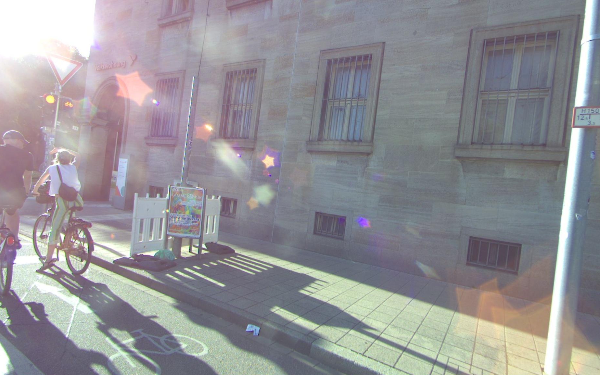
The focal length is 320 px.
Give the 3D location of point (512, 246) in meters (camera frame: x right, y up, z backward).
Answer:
(3.82, -1.02, -5.71)

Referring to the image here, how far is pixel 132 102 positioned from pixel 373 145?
9646 millimetres

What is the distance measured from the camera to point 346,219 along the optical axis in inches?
292

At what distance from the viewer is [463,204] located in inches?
241

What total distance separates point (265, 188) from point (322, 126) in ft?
7.10

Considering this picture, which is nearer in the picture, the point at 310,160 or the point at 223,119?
the point at 310,160

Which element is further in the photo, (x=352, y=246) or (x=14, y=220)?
(x=352, y=246)

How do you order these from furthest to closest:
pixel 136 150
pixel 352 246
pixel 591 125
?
1. pixel 136 150
2. pixel 352 246
3. pixel 591 125

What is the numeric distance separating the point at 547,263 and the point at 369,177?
138 inches

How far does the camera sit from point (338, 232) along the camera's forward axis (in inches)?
295

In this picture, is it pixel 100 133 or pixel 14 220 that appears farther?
pixel 100 133

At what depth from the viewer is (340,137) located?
7.94m

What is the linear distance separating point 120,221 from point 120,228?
4.25 feet

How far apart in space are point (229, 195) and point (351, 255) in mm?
3978

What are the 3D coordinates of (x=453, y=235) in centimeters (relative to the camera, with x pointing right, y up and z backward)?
(297, -89, -615)

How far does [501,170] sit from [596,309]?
2.49 metres

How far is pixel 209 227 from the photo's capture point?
6.84 metres

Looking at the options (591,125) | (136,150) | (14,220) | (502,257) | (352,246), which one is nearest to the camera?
(591,125)

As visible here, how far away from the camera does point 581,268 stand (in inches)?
119

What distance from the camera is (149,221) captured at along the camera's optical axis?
5.46 m

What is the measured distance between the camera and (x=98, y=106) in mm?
13791

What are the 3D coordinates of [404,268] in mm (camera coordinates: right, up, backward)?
(2163, -1609, -6546)

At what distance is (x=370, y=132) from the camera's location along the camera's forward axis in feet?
23.5
